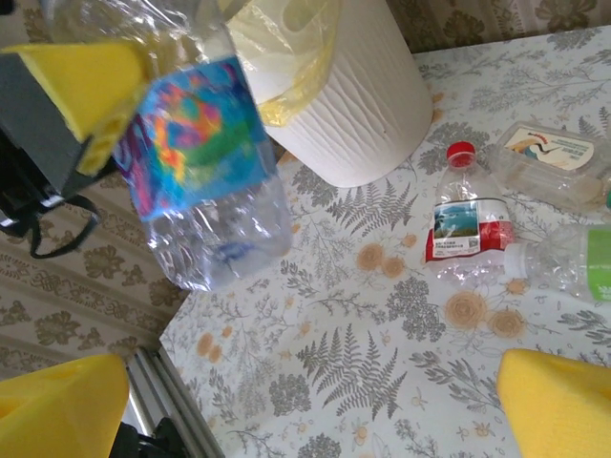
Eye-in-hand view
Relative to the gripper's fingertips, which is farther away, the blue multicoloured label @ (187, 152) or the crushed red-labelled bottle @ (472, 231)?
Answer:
The crushed red-labelled bottle
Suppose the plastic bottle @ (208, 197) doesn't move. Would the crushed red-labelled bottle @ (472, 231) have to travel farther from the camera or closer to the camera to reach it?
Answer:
Closer
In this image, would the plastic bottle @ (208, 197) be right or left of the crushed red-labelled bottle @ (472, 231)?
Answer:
Left
